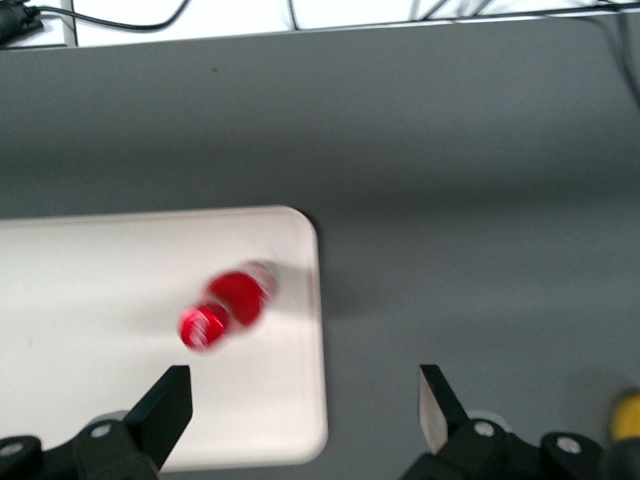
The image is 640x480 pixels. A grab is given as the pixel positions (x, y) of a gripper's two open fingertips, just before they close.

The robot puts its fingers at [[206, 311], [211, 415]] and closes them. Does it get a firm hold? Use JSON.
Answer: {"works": false, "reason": "finger_hits_object"}

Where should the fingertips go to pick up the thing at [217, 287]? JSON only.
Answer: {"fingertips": [[199, 283], [251, 340]]}

